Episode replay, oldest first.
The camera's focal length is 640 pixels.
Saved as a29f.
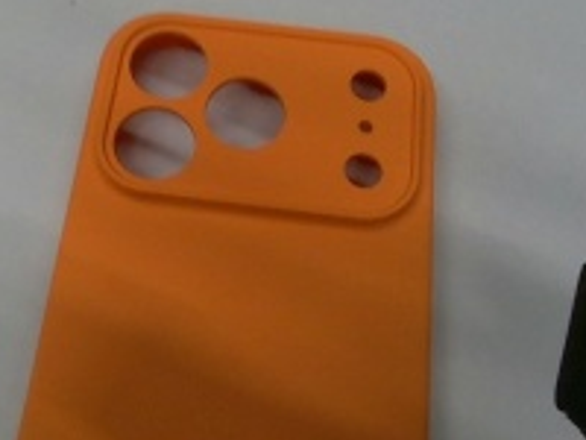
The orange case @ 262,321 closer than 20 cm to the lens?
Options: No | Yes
Yes
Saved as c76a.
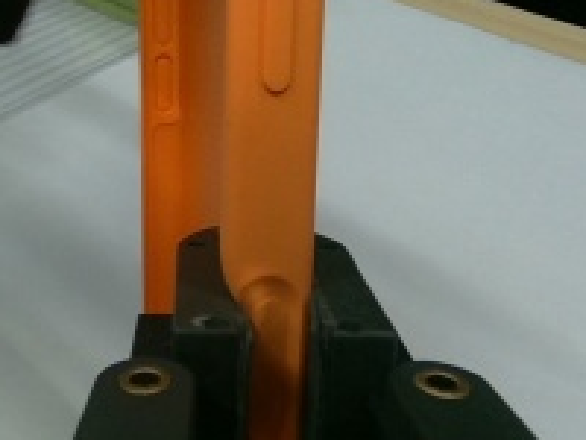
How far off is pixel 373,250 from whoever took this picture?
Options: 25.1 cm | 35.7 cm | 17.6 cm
25.1 cm
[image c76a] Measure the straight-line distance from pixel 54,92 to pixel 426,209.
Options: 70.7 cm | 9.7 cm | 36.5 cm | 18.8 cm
18.8 cm
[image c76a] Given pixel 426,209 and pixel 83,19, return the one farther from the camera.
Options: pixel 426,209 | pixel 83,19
pixel 83,19
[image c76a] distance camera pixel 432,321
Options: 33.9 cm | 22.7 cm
22.7 cm
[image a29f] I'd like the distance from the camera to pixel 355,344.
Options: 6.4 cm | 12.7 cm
12.7 cm
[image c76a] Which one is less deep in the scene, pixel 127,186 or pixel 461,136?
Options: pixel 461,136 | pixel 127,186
pixel 127,186
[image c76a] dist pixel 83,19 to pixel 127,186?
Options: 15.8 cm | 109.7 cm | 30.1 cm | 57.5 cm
15.8 cm
